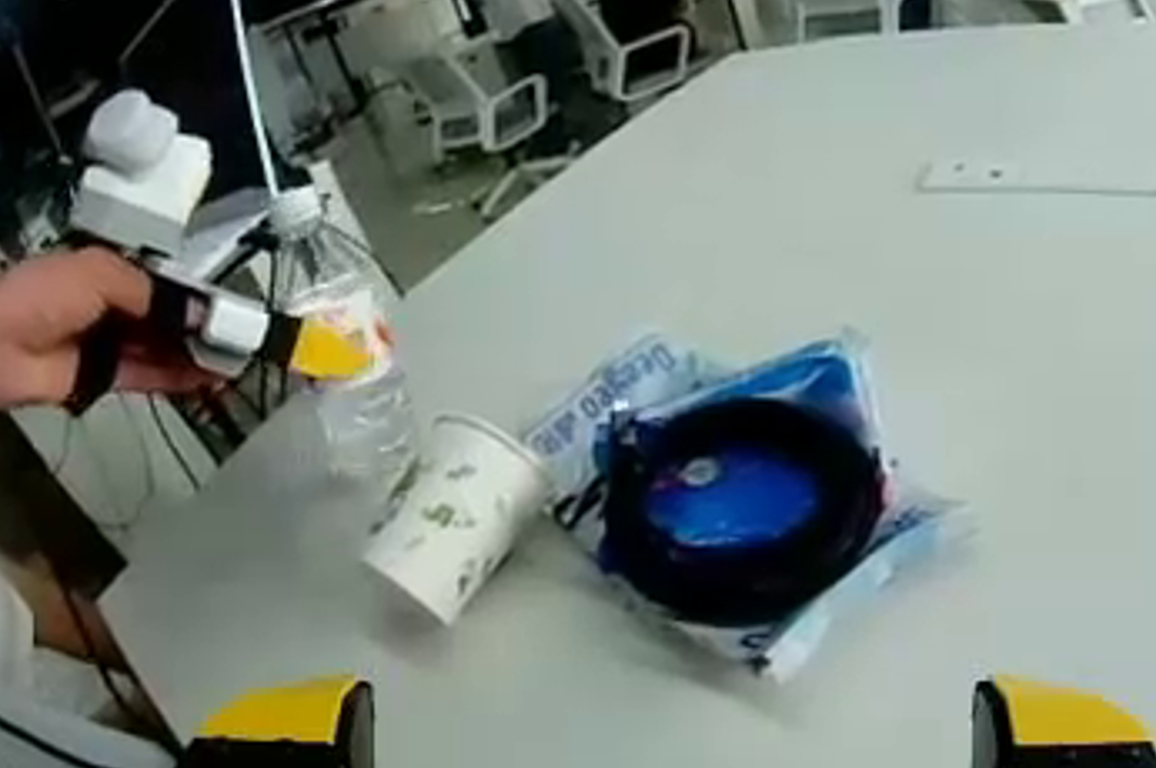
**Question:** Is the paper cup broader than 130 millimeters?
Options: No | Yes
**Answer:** No

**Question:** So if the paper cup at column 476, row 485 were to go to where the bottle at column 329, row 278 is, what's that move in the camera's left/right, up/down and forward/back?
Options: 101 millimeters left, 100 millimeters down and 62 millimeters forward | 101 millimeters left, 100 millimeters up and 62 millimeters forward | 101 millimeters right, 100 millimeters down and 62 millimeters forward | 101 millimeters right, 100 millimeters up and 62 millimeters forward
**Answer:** 101 millimeters left, 100 millimeters up and 62 millimeters forward

